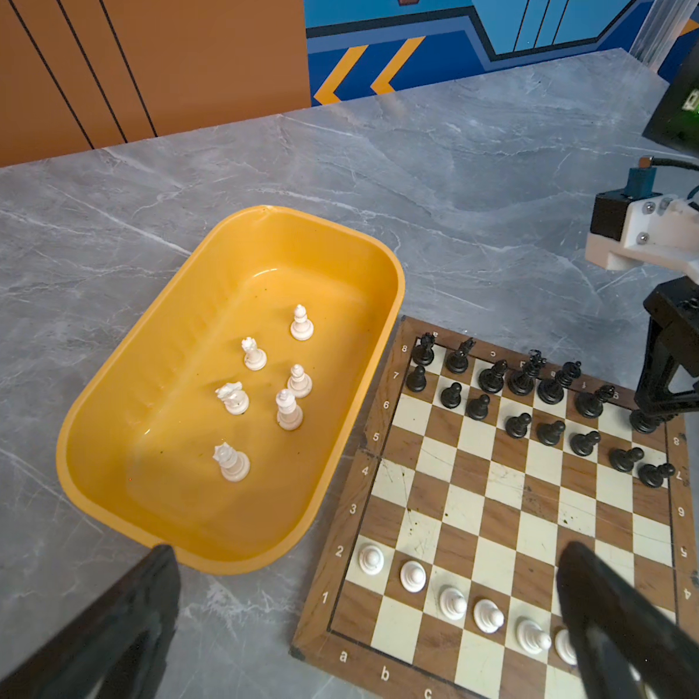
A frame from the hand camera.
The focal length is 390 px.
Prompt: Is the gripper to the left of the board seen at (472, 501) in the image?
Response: Yes.

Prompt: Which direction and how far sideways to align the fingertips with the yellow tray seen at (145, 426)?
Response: 16.6 centimeters left.

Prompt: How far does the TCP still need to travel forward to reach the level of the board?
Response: 13.7 centimeters.

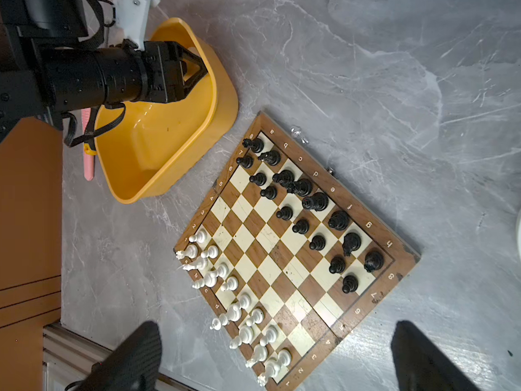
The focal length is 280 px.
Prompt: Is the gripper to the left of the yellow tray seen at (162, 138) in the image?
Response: No.

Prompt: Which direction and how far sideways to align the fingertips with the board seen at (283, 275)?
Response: 1.2 centimeters right.

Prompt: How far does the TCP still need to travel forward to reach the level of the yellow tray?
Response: 38.2 centimeters.

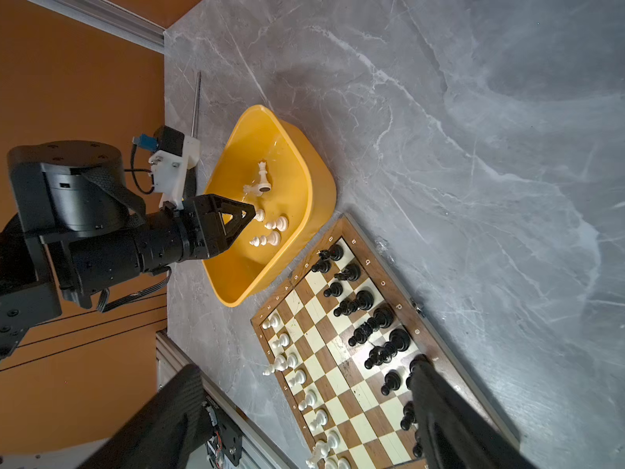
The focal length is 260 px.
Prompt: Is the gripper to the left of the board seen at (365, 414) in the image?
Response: Yes.

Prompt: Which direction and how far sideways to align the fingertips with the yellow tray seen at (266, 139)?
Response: 5.1 centimeters left.

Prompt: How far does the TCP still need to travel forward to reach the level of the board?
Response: 11.1 centimeters.

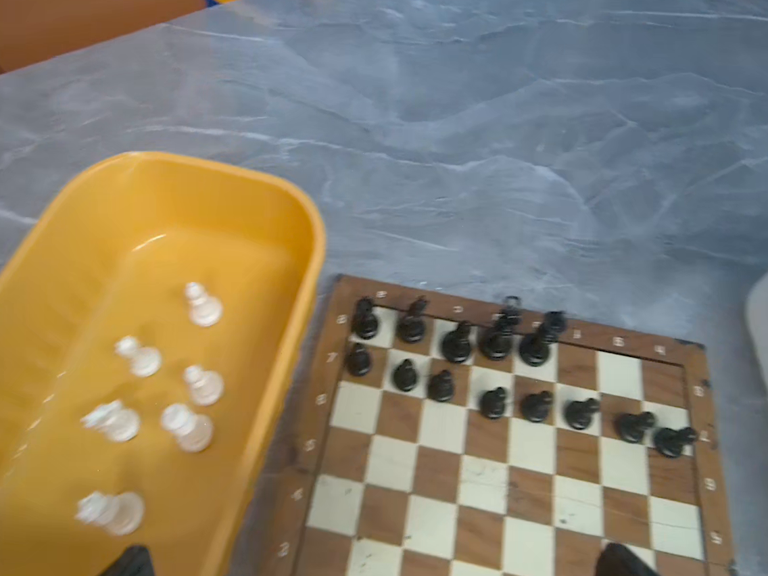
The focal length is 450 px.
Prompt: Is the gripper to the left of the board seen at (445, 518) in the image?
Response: Yes.

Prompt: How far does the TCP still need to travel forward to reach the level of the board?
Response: 10.7 centimeters.

